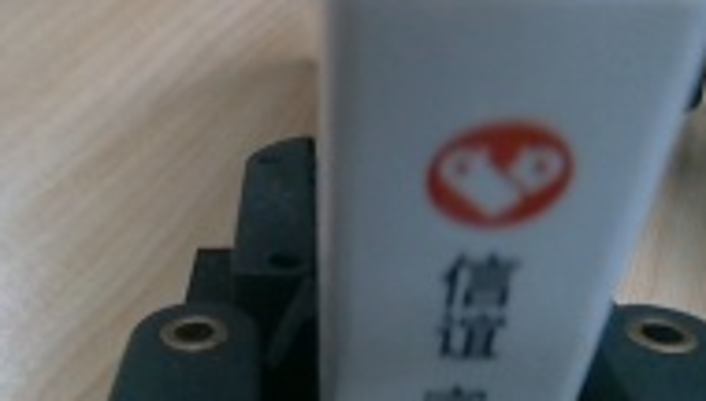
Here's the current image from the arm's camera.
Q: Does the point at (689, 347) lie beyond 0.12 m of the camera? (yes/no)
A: no
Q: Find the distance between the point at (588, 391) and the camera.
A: 0.074 m
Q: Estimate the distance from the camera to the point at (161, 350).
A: 0.071 m
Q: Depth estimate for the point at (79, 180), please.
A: 0.176 m
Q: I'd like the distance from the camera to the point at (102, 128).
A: 0.188 m
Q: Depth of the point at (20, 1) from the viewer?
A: 0.199 m
